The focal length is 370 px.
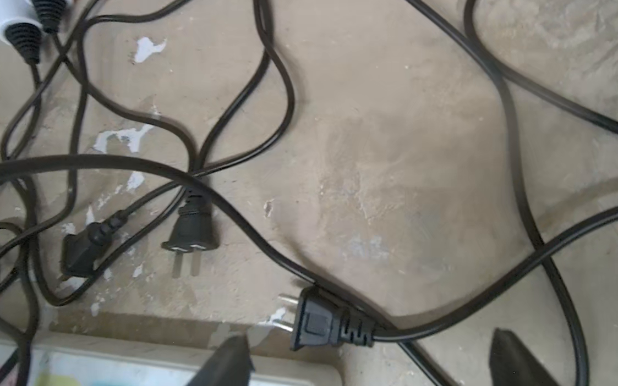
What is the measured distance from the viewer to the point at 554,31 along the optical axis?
16.7 cm

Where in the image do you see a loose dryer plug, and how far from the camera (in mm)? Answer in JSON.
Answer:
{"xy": [317, 323], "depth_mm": 194}

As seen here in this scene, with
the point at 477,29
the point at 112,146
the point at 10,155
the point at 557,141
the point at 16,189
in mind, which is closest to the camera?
the point at 557,141

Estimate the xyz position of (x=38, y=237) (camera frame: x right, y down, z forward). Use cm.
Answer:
(-19.4, 2.7, 31.1)

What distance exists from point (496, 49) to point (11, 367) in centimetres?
31.6

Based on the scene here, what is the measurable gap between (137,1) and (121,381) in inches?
10.31

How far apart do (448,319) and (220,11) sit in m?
0.24

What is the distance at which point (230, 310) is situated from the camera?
23.2cm

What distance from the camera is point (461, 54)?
0.19 m

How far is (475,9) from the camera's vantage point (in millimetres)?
188

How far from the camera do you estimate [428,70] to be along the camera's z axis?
0.20 meters

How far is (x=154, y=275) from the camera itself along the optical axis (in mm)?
262

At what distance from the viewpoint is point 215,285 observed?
0.786 ft

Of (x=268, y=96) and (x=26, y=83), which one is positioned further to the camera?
(x=26, y=83)

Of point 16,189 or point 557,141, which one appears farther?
point 16,189

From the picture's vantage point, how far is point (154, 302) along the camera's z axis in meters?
0.26

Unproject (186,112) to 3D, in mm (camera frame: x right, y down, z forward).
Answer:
(-84, -54, 273)

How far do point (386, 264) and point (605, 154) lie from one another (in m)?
0.12
